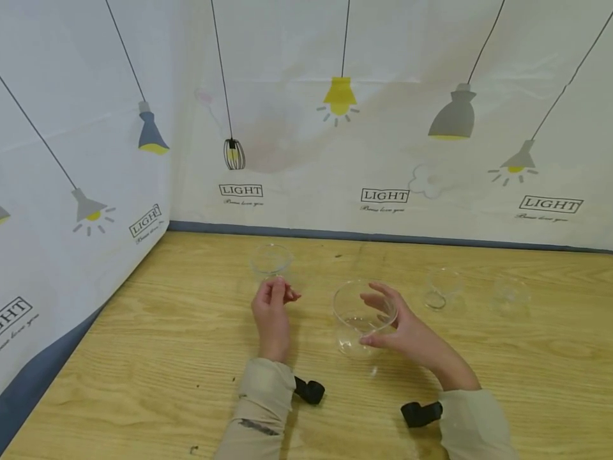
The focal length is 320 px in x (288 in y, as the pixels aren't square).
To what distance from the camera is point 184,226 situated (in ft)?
2.454

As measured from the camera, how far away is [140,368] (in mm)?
509

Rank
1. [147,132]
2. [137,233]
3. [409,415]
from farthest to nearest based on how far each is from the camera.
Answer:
[137,233], [147,132], [409,415]

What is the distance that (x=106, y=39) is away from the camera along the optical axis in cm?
44.8

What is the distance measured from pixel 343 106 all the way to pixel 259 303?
37.5 centimetres

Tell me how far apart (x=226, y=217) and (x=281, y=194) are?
14.7 cm

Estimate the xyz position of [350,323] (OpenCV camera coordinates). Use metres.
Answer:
(0.074, 0.175, 0.544)

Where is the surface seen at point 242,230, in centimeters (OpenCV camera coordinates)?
(-15.0, 0.2, 74.3)

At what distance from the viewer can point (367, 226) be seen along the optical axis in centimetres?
69.8

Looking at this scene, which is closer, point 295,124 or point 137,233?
point 295,124

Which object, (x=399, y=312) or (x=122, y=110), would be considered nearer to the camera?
(x=399, y=312)

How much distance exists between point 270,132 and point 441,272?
1.306 feet

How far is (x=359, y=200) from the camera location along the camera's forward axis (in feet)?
2.164

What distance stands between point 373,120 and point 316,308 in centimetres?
37.6

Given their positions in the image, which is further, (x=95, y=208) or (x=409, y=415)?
(x=95, y=208)

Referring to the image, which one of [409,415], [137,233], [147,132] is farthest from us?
[137,233]

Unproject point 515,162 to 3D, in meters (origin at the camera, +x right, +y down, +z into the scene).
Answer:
(0.357, -0.129, 0.577)

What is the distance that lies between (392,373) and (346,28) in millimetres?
568

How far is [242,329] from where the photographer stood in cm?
56.1

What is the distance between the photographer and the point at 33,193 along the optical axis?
1.470 ft

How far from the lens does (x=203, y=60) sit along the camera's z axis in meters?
0.495

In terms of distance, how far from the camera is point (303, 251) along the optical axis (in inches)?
27.58

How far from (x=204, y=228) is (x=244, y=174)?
0.203 m
